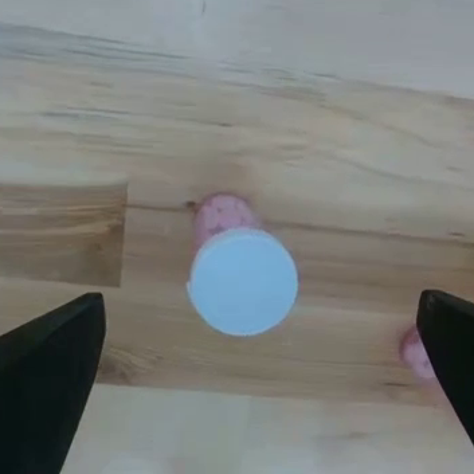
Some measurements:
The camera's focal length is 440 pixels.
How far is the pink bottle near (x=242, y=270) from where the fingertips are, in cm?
1.4 centimetres

